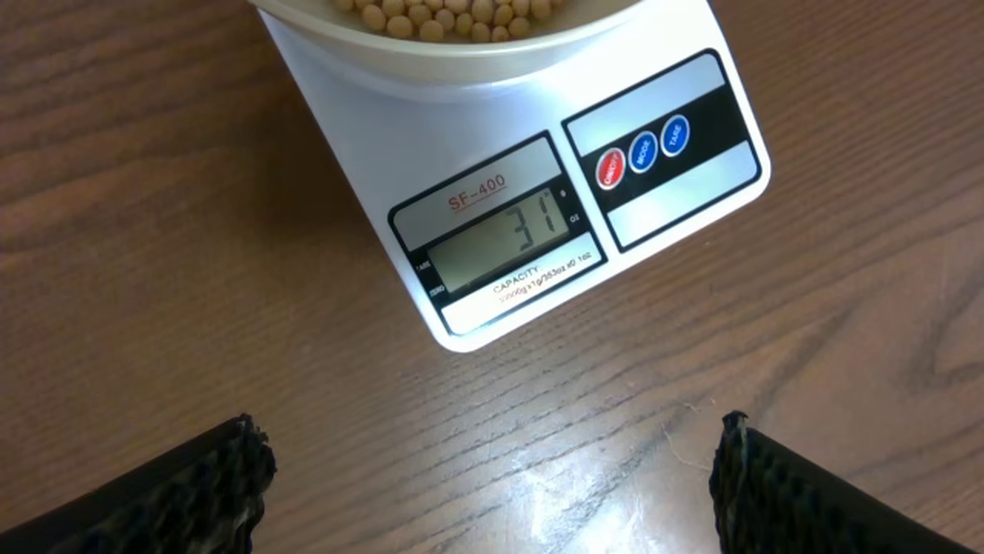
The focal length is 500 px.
The Euclidean distance from the gripper fingertips to the scale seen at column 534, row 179 is 12 cm.
The displacement from the fingertips to the display in the end-effector frame is 1 cm to the right, 1 cm up and 11 cm forward.
